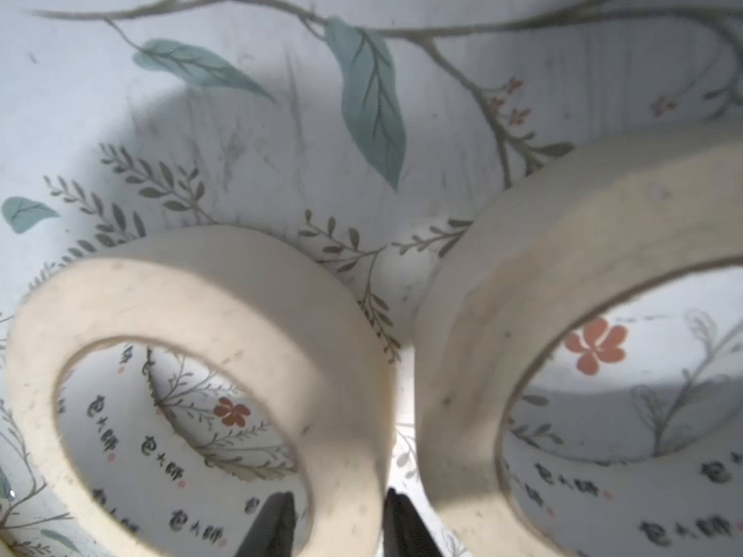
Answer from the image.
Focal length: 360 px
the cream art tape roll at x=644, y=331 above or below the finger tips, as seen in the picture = Above.
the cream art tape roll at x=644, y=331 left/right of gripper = Right.
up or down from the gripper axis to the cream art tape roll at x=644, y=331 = Up.
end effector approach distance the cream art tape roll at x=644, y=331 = 2.6 cm.
